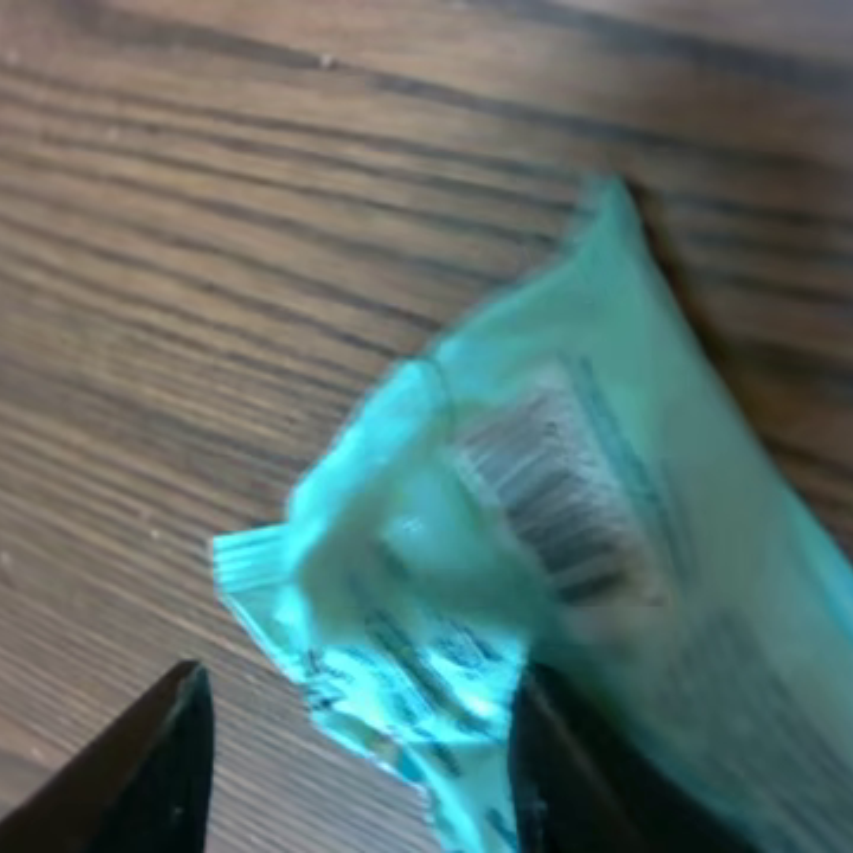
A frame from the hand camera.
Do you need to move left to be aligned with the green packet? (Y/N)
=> N
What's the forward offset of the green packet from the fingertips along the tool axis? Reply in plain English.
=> Something like 11 mm.
